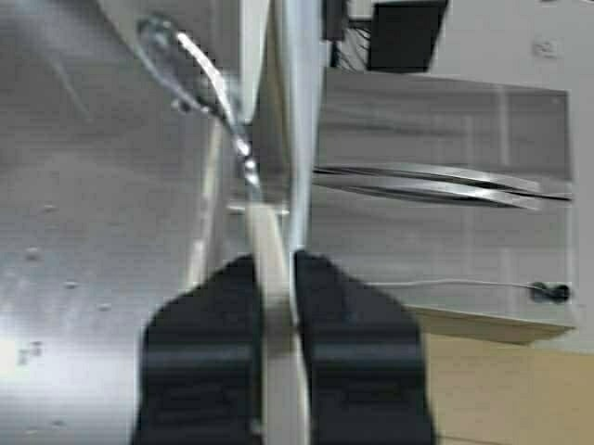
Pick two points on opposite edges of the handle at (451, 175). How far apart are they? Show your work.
Physical size: about 61.8 cm
Endpoints: (334, 165), (538, 183)
Size in the image = sqrt((538 - 334)^2 + (183 - 165)^2) = 205 px
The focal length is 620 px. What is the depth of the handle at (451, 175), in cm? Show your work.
Distance from the camera = focal length * physical size / size in the image = 620 * 61.8 / 205 = 186.9 cm
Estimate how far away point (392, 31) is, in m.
2.318
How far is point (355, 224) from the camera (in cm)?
186.0
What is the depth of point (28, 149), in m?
0.318
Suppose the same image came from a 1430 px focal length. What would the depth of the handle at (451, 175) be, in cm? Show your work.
Distance from the camera = focal length * physical size / size in the image = 1430 * 61.8 / 205 = 431.1 cm
